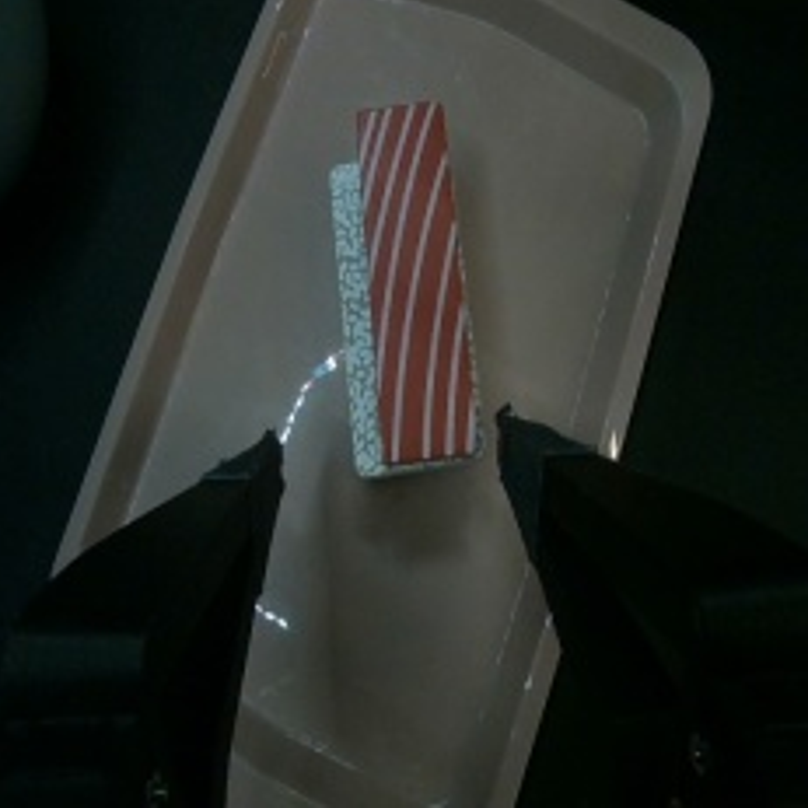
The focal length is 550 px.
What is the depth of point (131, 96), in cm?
21.0
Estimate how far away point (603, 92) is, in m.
0.194
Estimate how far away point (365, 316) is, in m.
0.160
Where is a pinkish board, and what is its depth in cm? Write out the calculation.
Pixel: (582, 162)
Edges: (147, 307), (619, 450)
Size in the image = √((619 − 147)² + (450 − 307)²) = 493 px
Actual size ≈ 15.9 cm
Depth = focal length × actual size ÷ size in the image = 550 × 15.9 ÷ 493 = 17.7 cm
